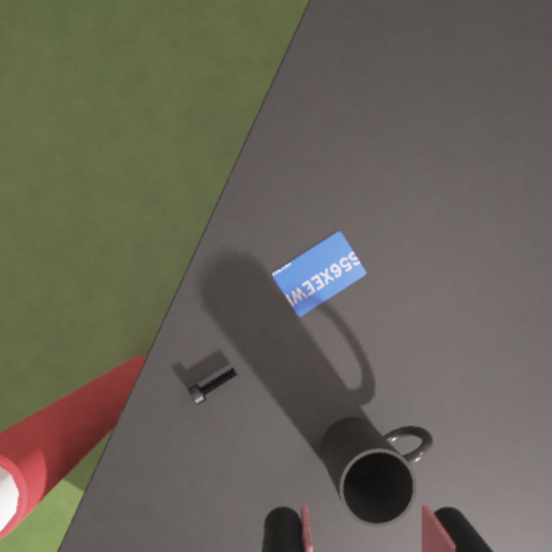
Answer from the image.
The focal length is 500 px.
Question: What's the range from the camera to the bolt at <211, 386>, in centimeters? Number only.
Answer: 51.1

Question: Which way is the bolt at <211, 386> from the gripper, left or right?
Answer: left

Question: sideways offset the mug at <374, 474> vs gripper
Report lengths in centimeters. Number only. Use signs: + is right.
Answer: 7.0

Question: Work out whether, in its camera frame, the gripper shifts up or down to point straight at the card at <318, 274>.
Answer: up

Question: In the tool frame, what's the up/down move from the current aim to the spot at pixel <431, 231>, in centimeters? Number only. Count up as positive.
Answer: 13.9

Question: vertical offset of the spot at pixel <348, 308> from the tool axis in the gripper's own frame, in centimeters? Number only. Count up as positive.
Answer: 5.7

